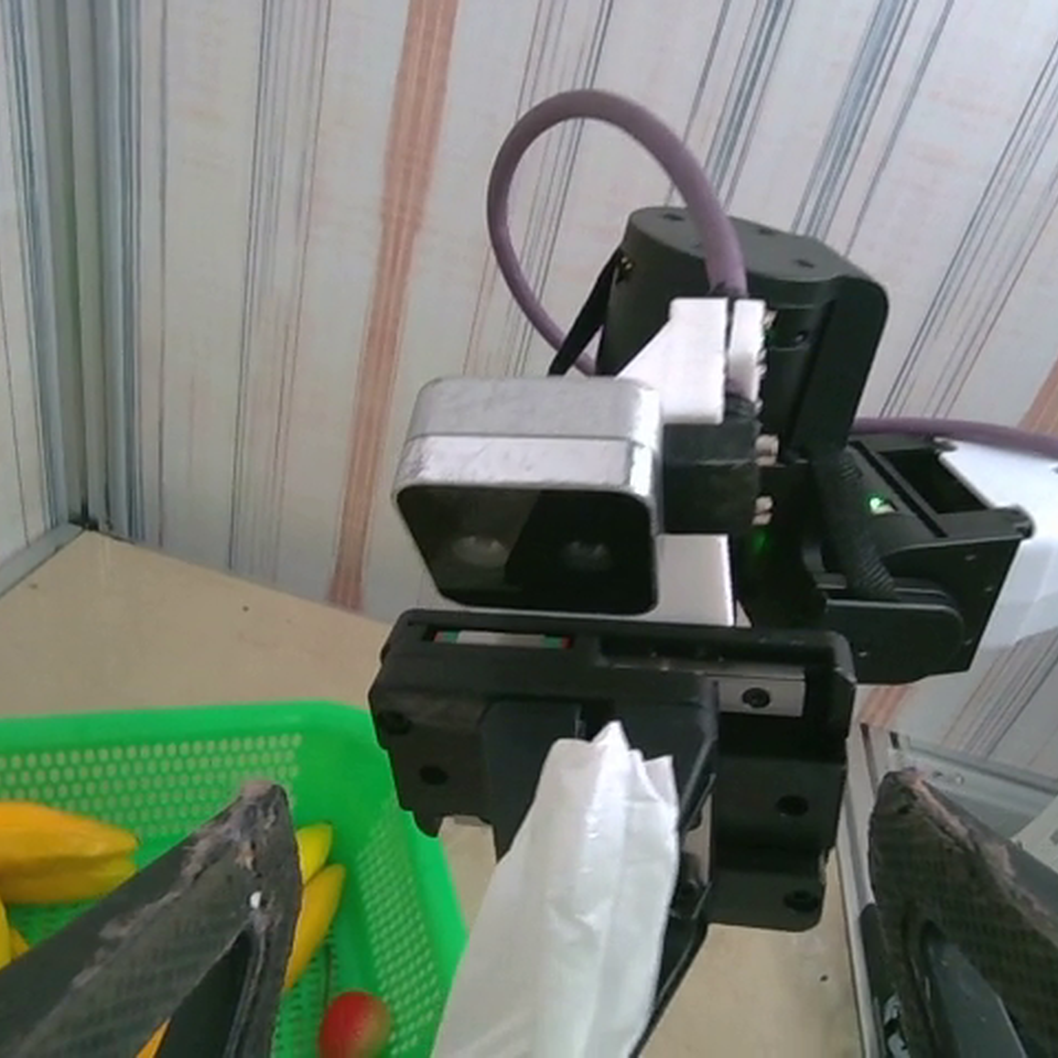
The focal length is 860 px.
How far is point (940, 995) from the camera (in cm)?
8.2
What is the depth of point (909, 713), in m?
0.82
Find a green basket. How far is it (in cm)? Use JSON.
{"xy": [157, 772], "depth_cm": 51.8}
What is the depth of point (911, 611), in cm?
24.8
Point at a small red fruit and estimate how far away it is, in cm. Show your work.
Location: (358, 1015)
Opposite edges: (322, 1024), (389, 1024)
Apparent size = 389 - 322 = 67 px
Real size: about 3.5 cm
Distance from the camera = focal length * real size / apparent size = 860 * 3.5 / 67 = 44.9 cm
